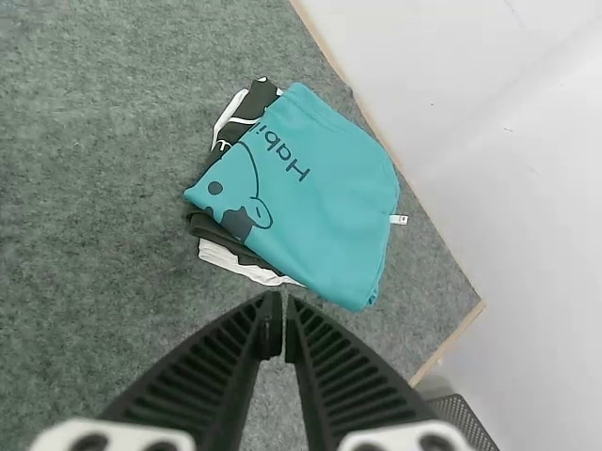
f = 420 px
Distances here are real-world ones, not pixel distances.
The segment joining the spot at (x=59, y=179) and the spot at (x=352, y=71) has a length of 36.6 cm.
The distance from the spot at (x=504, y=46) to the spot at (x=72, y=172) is 39.7 cm.
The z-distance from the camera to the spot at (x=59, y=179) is 27.7 cm.
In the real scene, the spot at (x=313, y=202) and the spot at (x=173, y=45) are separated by 20.0 cm, point to point.
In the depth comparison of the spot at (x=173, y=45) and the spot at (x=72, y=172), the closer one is the spot at (x=72, y=172).
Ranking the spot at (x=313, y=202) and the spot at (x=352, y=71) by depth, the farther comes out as the spot at (x=352, y=71).
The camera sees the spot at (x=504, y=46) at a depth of 41.5 cm.
